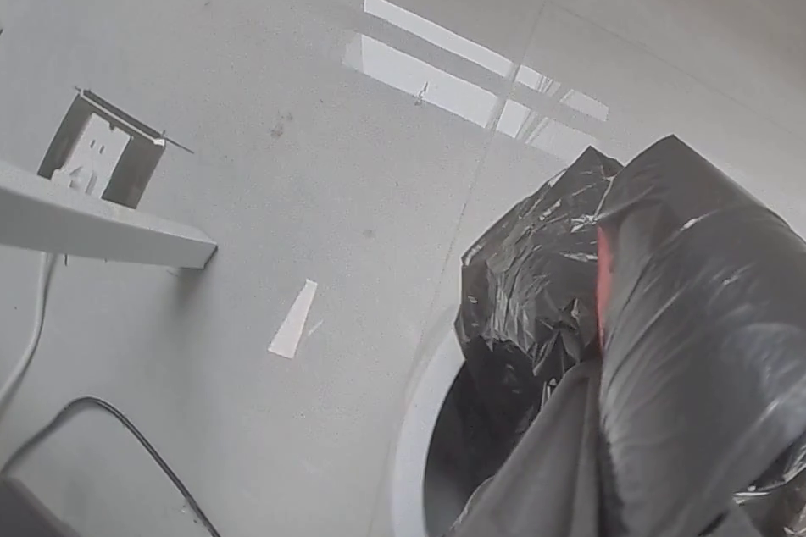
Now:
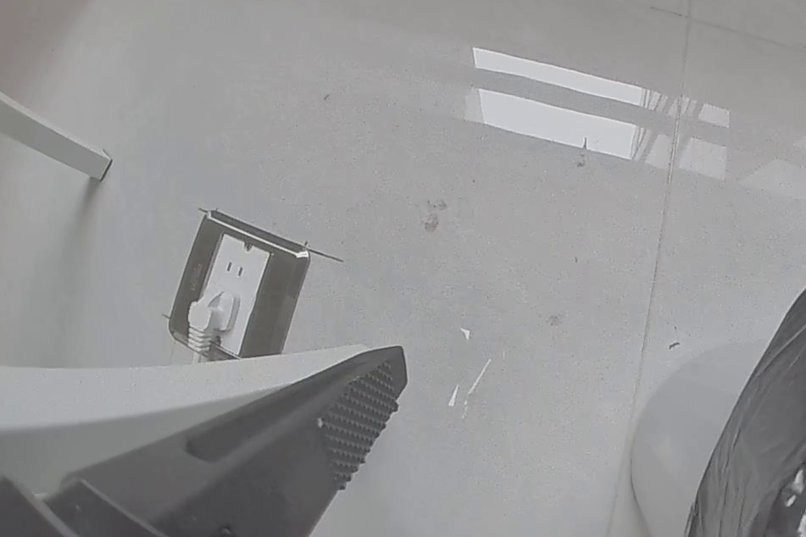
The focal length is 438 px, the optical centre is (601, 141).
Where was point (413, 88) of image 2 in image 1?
[285, 10]
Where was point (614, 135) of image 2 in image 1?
[446, 86]
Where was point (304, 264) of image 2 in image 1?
[159, 151]
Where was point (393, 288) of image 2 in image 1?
[233, 184]
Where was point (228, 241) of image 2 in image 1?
[95, 120]
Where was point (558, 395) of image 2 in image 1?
[361, 299]
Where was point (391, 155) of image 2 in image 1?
[254, 66]
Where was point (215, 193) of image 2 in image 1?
[91, 75]
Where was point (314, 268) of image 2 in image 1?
[168, 156]
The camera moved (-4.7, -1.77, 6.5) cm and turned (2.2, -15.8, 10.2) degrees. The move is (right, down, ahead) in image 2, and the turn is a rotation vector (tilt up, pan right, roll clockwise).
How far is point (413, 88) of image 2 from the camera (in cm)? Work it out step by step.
Same point in image 1: (285, 10)
Lens distortion: too large to triangulate
Depth: about 38.1 cm
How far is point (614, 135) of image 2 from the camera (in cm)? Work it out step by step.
Same point in image 1: (446, 86)
Lens distortion: small
Without the rotation = (446, 86) rotated by (-2.2, 15.8, -10.2) degrees = (567, 122)
Disparity in x = 567 - 614 = -47 px
Pixels from centre = 567 - 601 = -34 px
Depth = (focal length * move right - pixels from centre * move ahead) / disparity = (438 * (-4.7) - (-34) * 6.5) / (-47) = (-2058.6 - (-221)) / (-47) = -1837.6 / (-47) = 39.1 cm
